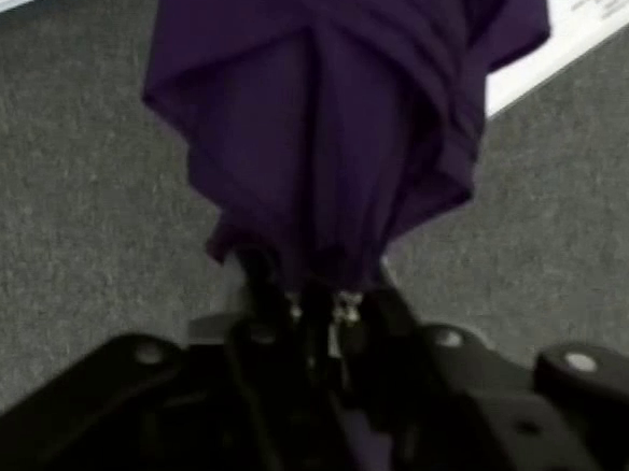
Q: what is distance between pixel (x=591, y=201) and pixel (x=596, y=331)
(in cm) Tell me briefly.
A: Roughly 6.0 cm in a straight line.
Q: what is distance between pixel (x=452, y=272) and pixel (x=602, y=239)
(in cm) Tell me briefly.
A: Roughly 6.9 cm in a straight line.
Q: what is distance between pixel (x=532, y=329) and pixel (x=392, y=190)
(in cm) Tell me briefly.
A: Roughly 24.1 cm in a straight line.
